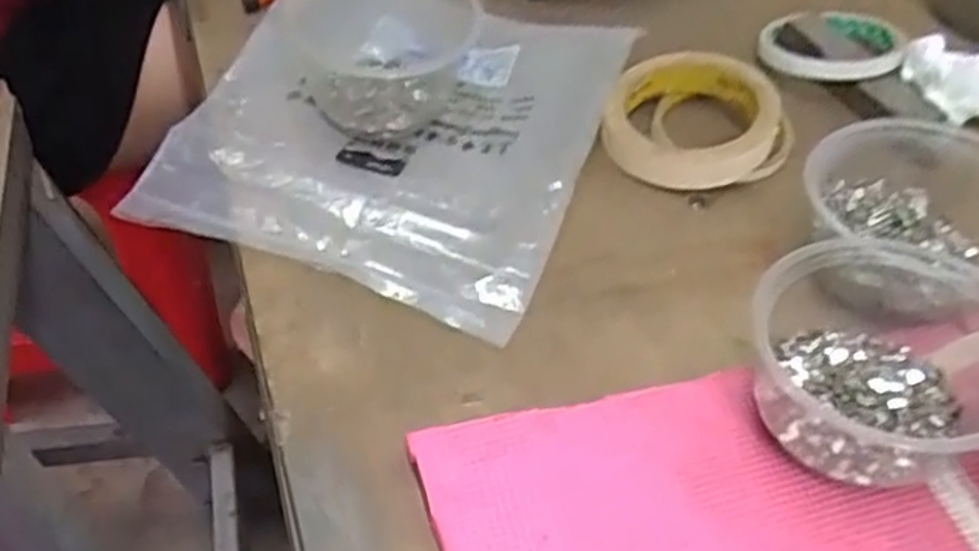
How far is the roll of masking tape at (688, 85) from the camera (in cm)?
55.6
